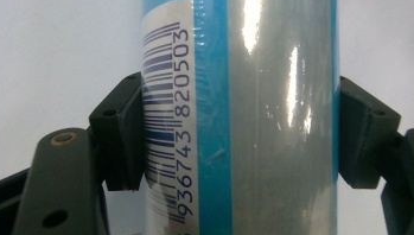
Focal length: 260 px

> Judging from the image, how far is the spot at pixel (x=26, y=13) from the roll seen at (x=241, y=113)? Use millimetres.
About 105 millimetres
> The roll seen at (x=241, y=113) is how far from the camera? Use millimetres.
About 69 millimetres
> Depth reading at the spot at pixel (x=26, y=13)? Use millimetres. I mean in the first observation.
About 111 millimetres
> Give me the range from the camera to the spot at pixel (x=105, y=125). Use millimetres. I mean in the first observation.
About 75 millimetres
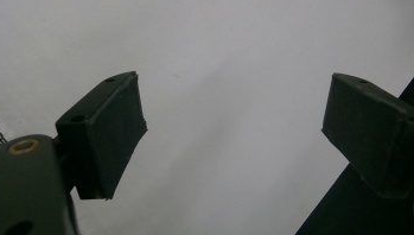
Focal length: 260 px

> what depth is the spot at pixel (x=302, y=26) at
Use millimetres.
About 244 millimetres
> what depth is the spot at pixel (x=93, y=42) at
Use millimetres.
About 213 millimetres
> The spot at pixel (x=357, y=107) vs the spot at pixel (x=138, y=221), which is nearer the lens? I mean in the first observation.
The spot at pixel (x=357, y=107)
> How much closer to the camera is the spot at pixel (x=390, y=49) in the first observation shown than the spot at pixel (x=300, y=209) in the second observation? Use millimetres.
43 millimetres
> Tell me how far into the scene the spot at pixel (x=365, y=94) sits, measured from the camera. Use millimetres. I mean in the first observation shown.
About 83 millimetres
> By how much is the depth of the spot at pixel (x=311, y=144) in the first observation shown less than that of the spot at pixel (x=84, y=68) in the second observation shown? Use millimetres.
134 millimetres
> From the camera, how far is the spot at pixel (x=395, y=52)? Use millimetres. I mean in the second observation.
About 255 millimetres
